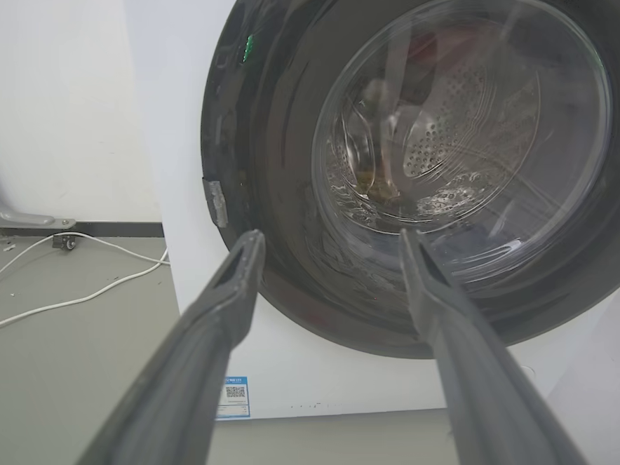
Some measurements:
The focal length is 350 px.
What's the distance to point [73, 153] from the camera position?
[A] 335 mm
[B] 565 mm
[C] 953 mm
C
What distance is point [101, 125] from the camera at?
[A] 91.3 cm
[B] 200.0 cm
A
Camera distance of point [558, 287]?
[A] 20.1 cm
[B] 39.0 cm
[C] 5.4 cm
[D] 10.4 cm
B
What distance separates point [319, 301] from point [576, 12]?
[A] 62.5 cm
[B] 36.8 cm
B
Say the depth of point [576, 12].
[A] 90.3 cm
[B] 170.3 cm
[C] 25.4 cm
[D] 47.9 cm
C
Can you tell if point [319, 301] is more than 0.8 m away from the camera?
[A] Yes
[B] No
B
